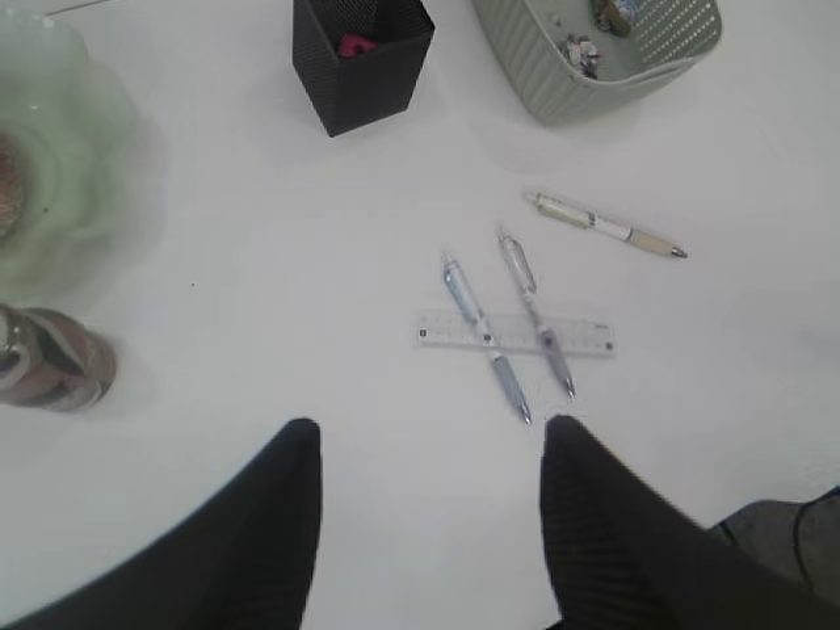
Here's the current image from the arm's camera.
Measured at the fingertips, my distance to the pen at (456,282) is 15.0 in.
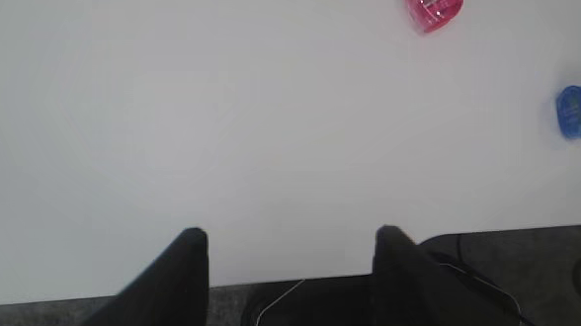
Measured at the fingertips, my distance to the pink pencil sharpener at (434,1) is 12.0 in.
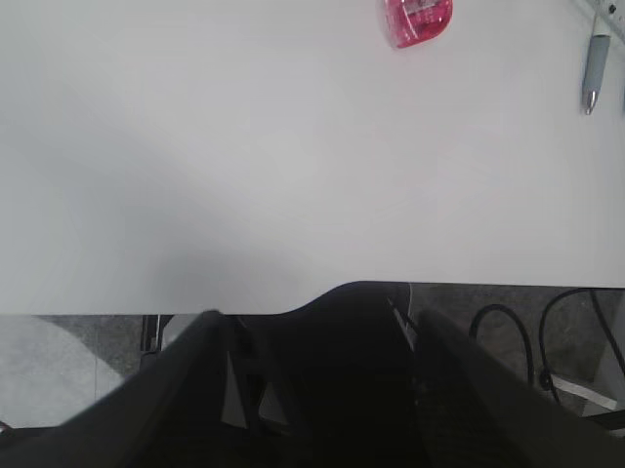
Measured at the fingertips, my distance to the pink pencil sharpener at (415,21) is 9.3 in.
